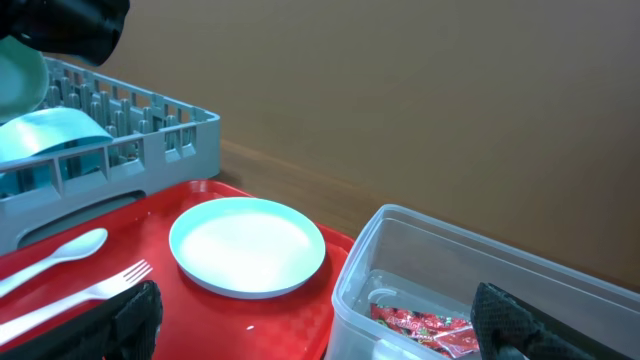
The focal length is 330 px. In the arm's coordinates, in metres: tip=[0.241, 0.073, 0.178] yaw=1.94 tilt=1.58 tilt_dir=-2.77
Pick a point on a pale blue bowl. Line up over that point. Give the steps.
Pale blue bowl: pixel (55, 130)
Where the gripper would land: below the picture
Gap right in the picture ≈ -0.257 m
Gap up in the picture ≈ 0.242 m
Picture right, in the arm's axes = (cos(yaw), sin(yaw)) = (cos(1.94), sin(1.94)) = (-0.361, 0.933)
Picture up, in the arm's axes = (-sin(yaw), cos(yaw)) = (-0.933, -0.361)
Move = gap right × picture right + gap up × picture up = -0.257 × (-0.361, 0.933) + 0.242 × (-0.933, -0.361) = (-0.133, -0.327) m
Target = tip + move = (0.241, 0.073) + (-0.133, -0.327) = (0.108, -0.254) m
Length of the move = √((-0.133)² + (-0.327)²) = 0.353 m
Already lined up (within 0.02 m)? 0.353 ≥ 0.02, so no
